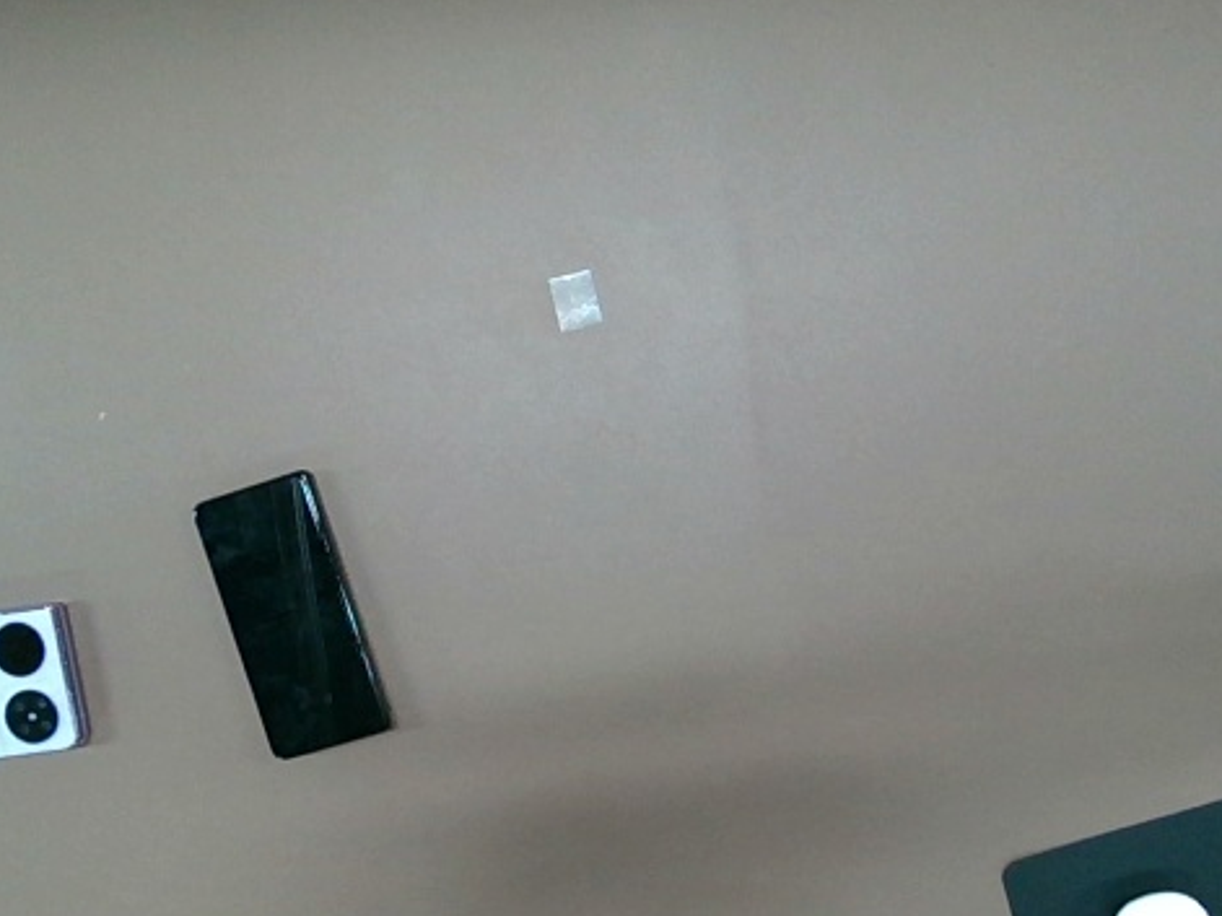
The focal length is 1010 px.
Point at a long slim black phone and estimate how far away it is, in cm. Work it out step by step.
Pixel: (291, 611)
Edge pixels: (250, 486), (336, 745)
Size in the image = sqrt((336 - 250)**2 + (745 - 486)**2) = 273 px
Physical size ~ 15.6 cm
Distance = focal length * physical size / size in the image = 1010 * 15.6 / 273 = 57.7 cm
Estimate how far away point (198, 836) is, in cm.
59.9
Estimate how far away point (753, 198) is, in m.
0.550
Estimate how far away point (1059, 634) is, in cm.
57.4
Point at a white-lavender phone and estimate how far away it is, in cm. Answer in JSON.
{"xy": [14, 686], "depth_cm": 57.5}
